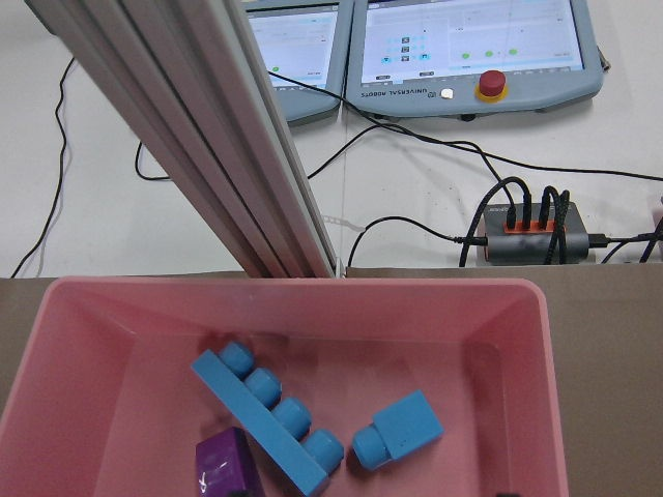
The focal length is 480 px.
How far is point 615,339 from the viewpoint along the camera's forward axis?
1.136 feet

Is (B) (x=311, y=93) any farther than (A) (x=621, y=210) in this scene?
Yes

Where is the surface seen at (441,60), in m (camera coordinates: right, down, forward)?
(0.138, -0.236, 0.605)

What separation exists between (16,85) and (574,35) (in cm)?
84.5

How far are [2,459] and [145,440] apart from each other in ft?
0.335

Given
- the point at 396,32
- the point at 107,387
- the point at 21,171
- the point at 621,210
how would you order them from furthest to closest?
the point at 21,171 → the point at 396,32 → the point at 621,210 → the point at 107,387

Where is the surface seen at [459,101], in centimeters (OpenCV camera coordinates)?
(14.9, -17.1, 56.5)

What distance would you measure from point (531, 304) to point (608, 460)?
13.1cm

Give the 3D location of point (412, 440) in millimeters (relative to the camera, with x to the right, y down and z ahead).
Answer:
(52, 125, 309)

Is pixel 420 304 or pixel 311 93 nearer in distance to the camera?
pixel 420 304

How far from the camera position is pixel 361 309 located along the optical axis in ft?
1.067

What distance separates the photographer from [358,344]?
37.7 centimetres

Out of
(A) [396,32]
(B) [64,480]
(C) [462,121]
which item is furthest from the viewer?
(A) [396,32]

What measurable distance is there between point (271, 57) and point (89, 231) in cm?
33.7

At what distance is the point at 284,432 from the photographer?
322 millimetres

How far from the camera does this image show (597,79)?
54.6cm

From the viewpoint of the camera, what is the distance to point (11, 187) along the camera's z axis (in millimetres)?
682

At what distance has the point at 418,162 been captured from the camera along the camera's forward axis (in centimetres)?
57.8

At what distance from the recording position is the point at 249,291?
0.315m

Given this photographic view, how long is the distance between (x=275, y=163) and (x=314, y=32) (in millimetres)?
509

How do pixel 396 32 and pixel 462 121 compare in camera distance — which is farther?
pixel 396 32

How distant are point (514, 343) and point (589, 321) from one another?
81 millimetres

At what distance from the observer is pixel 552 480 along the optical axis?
0.772ft
